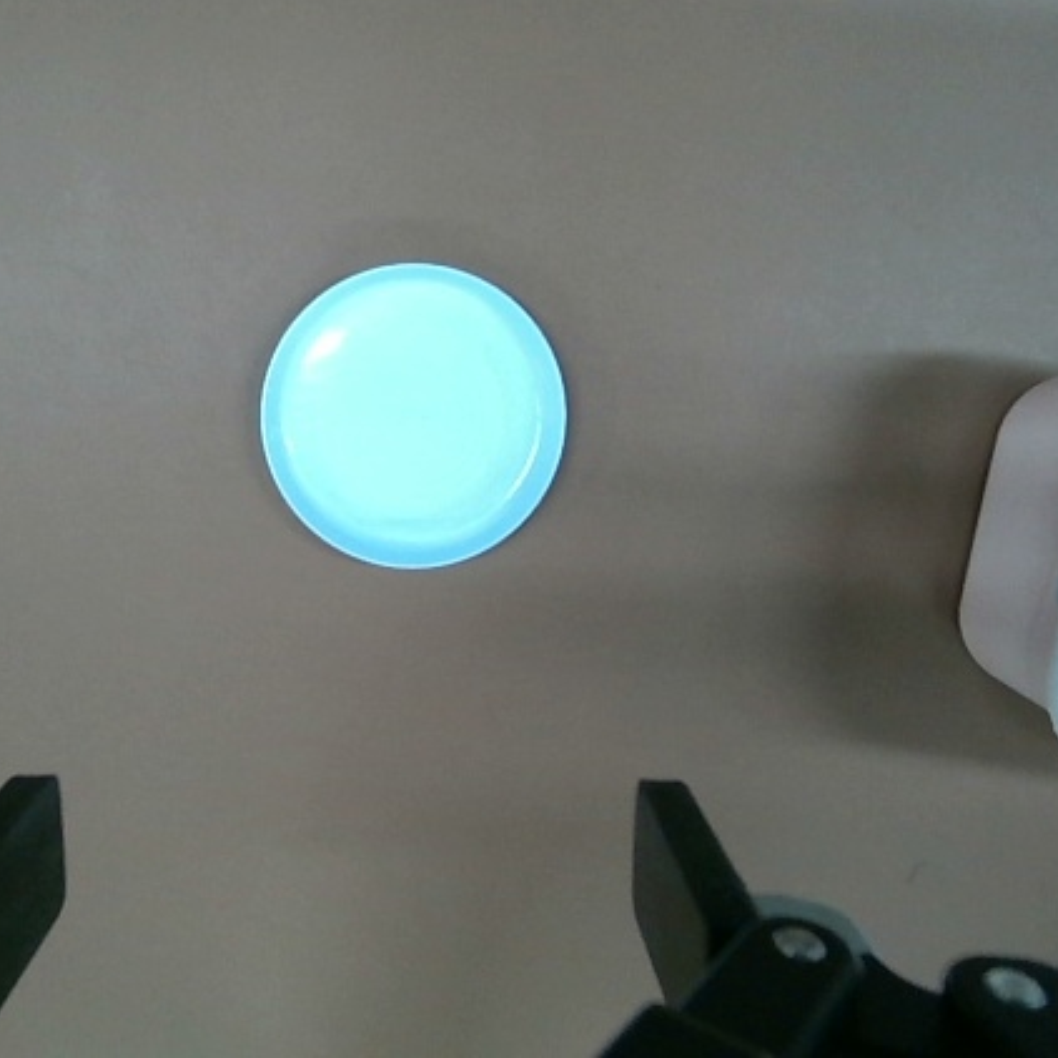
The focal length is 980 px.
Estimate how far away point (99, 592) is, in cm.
62.2
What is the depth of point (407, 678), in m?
0.627
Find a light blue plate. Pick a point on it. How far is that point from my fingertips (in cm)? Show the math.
Where the fingertips would meet: at (348, 834), depth ≈ 16.4 cm
Light blue plate: at (414, 407), depth ≈ 60.5 cm
Ahead = object depth − fingertip depth = 60.5 − 16.4 = 44.1 cm
Right of the fingertips ≈ 1.4 cm
Down from the fingertips ≈ -9.9 cm
Straight-line distance = √(ahead² + right² + down²) = √(44.1² + 1.4² + (-9.9)²) = 45.2 cm
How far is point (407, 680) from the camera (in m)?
0.627
